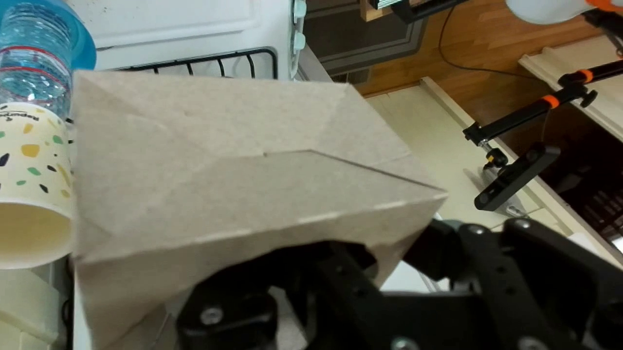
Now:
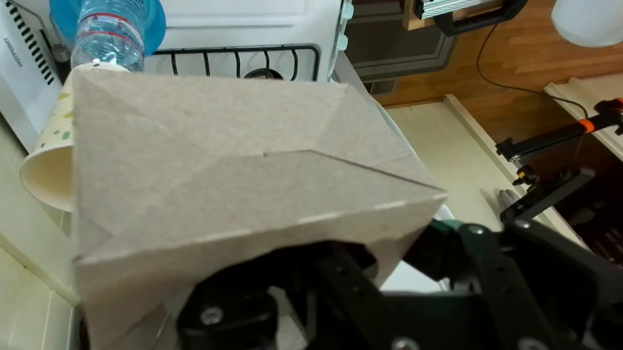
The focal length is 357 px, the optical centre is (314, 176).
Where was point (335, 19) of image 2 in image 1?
[286, 19]
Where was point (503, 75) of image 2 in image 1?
[477, 52]
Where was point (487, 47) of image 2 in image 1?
[458, 26]
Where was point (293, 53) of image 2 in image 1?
[248, 58]
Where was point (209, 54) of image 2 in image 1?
[160, 69]
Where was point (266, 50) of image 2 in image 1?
[220, 58]
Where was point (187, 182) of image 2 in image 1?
moved
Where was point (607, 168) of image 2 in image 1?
[589, 133]
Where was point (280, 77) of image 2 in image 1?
hidden
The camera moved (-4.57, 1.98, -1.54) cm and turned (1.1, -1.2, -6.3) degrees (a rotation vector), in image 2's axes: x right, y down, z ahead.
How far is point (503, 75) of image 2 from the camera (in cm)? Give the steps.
Match in image 1: (477, 52)
Lens distortion: small
With the camera's turn undone = (477, 52) rotated by (-1.1, 1.2, 6.3) degrees = (497, 77)
Disparity in x = 497 - 503 = -6 px, too small to triangulate
Estimated depth ~ 233.3 cm
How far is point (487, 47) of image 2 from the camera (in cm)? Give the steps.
Match in image 1: (458, 26)
Lens distortion: small
With the camera's turn undone = (458, 26) rotated by (-1.1, 1.2, 6.3) degrees = (481, 50)
Disparity in x = 481 - 487 = -6 px, too small to triangulate
Estimated depth ~ 210.8 cm
